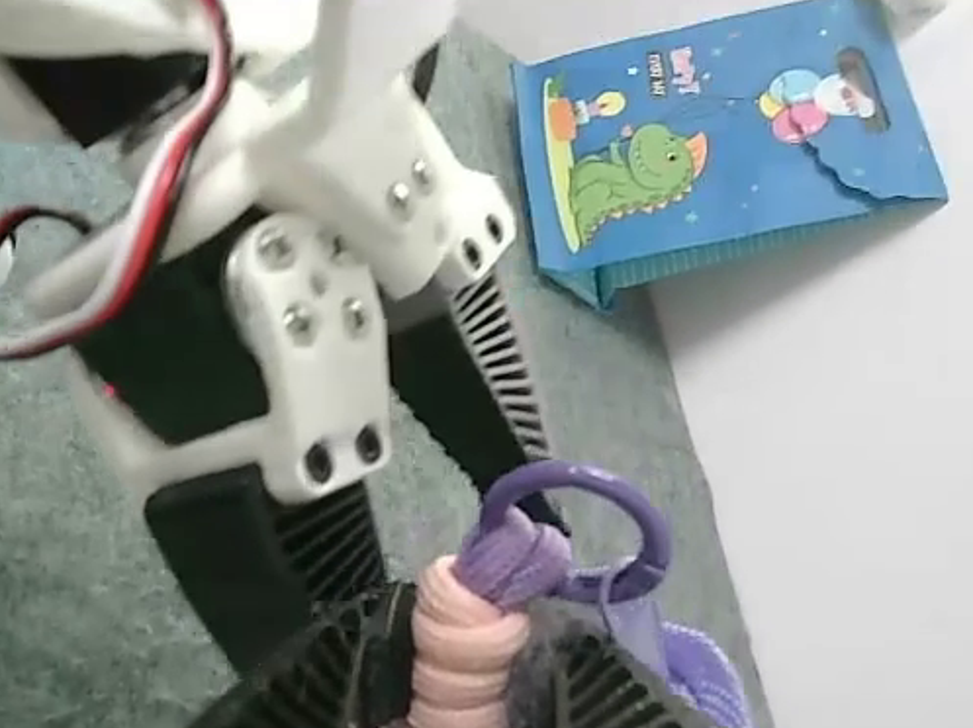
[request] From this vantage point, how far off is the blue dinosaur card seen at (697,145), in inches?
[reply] Its depth is about 24.2 in.
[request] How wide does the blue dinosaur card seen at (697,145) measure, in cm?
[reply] My estimate is 26.8 cm.
